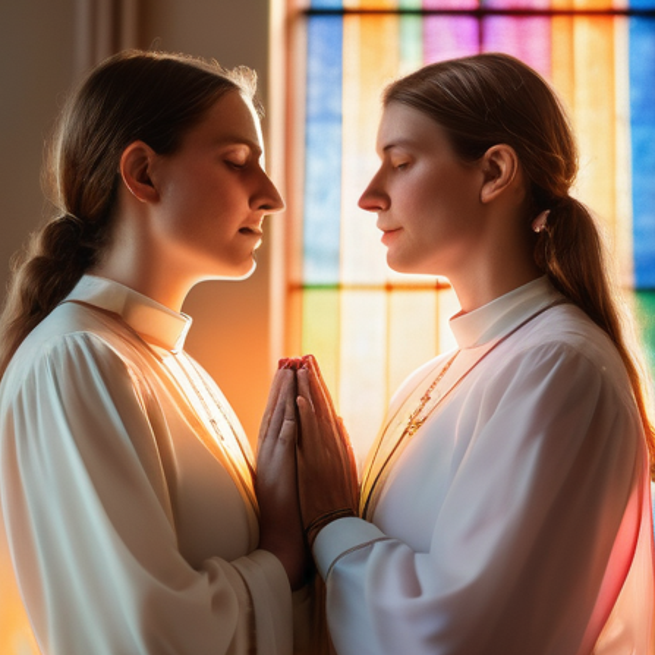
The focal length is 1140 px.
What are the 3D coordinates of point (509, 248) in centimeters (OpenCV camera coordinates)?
(32, -14, 200)

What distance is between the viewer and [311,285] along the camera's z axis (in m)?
6.55

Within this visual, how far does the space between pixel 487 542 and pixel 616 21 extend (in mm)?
5734

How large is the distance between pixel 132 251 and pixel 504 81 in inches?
27.6

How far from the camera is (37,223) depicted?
20.3ft

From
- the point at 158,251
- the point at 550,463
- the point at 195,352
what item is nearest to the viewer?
the point at 550,463

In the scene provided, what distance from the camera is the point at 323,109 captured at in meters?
6.67

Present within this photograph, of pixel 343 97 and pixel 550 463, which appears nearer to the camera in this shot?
pixel 550 463

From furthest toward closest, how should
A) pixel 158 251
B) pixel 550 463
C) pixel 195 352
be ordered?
pixel 195 352 → pixel 158 251 → pixel 550 463

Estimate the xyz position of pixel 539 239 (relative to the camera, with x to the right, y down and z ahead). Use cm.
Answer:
(37, -15, 200)

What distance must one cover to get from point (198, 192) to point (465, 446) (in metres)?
0.62

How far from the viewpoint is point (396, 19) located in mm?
6780

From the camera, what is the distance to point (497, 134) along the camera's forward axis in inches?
77.4

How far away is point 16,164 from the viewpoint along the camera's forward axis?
20.8ft

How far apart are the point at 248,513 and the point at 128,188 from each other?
578mm

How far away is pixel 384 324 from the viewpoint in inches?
256

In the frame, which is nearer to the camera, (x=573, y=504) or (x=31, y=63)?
(x=573, y=504)

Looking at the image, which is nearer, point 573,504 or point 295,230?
point 573,504

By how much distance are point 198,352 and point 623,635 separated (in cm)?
450

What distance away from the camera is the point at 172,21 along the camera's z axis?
249 inches

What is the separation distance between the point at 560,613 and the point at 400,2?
5685 mm

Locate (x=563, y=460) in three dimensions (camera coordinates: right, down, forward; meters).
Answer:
(0.34, 0.19, 1.62)

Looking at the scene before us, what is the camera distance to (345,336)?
650cm
